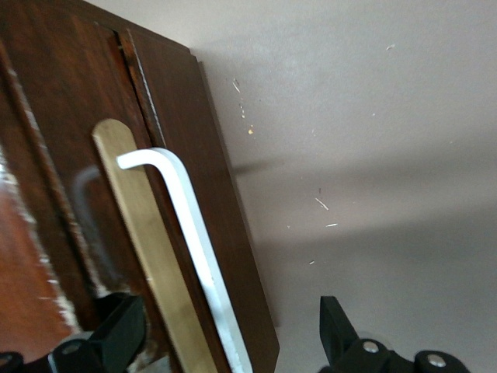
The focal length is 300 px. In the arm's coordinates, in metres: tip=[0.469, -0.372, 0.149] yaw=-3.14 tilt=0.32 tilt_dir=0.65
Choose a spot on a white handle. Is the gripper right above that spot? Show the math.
White handle: pixel (165, 159)
Going straight down, the gripper lands at: (280, 208)
Gap right in the image: about -0.036 m
Gap up in the image: about 0.077 m
Image right, in the arm's axes = (cos(yaw), sin(yaw)) = (cos(-3.14), sin(-3.14)) = (-1.000, -0.002)
Image up, in the arm's axes = (-sin(yaw), cos(yaw)) = (0.002, -1.000)
Move = gap right * image right + gap up * image up = -0.036 * (-1.000, -0.002) + 0.077 * (0.002, -1.000) = (0.036, -0.077) m
Target = tip + move = (0.469, -0.372) + (0.036, -0.077) = (0.505, -0.449) m
Distance to move = sqrt(0.036^2 + (-0.077)^2) = 0.085 m
Lined up (within 0.02 m)? 0.085 >= 0.02, so no
